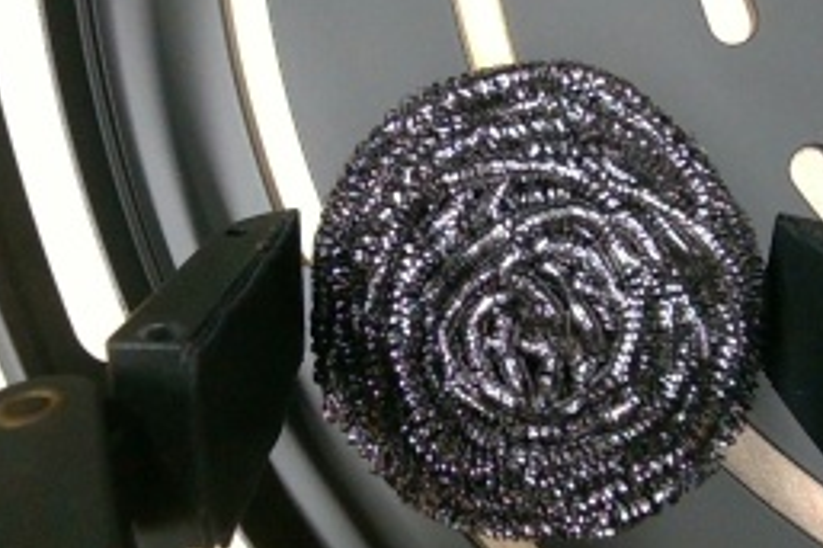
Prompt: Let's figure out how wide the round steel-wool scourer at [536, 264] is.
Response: 0.048 m

